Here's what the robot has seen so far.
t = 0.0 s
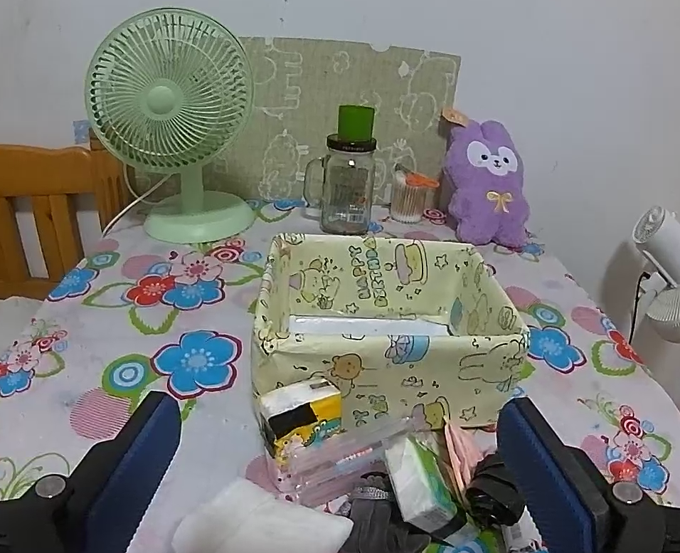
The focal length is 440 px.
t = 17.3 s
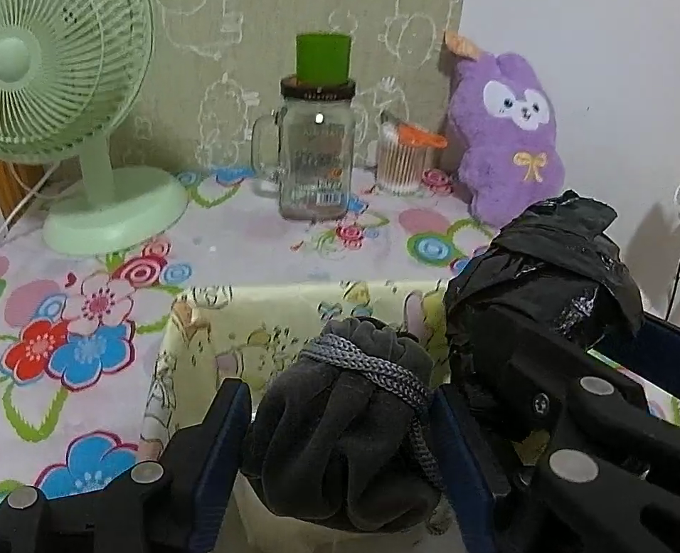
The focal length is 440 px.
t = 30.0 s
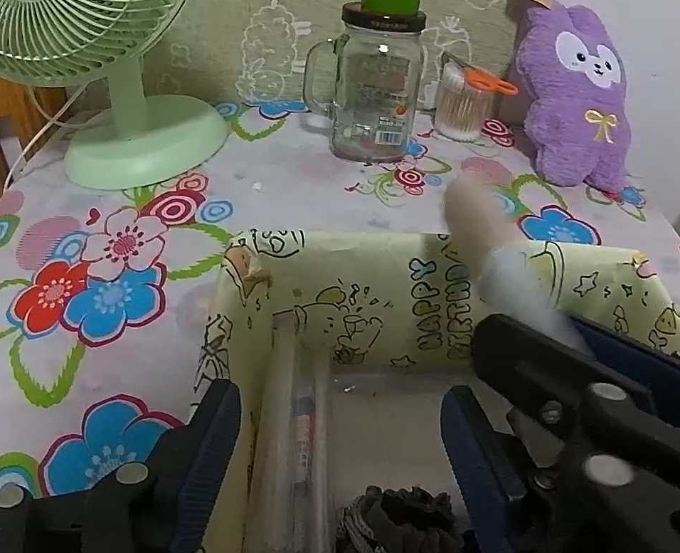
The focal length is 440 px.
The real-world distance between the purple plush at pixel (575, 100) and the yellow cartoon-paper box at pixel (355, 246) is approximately fourteen inches.
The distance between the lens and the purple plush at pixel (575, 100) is fifteen inches.
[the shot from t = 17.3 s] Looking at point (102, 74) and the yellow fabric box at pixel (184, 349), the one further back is point (102, 74).
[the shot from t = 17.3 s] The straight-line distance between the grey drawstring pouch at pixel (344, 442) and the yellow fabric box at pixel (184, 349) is five inches.
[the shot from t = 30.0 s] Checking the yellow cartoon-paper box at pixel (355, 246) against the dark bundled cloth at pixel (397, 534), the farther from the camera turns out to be the yellow cartoon-paper box.
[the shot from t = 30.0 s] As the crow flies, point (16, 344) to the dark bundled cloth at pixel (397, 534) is ten inches.
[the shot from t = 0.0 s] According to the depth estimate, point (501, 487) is nine inches from the camera.
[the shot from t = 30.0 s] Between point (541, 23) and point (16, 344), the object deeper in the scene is point (541, 23).
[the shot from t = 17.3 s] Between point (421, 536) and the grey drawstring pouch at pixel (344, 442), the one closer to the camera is the grey drawstring pouch at pixel (344, 442).
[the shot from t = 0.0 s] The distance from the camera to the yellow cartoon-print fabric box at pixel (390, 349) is eleven inches.
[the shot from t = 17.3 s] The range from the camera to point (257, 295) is eight inches.
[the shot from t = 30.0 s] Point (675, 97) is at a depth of eighteen inches.
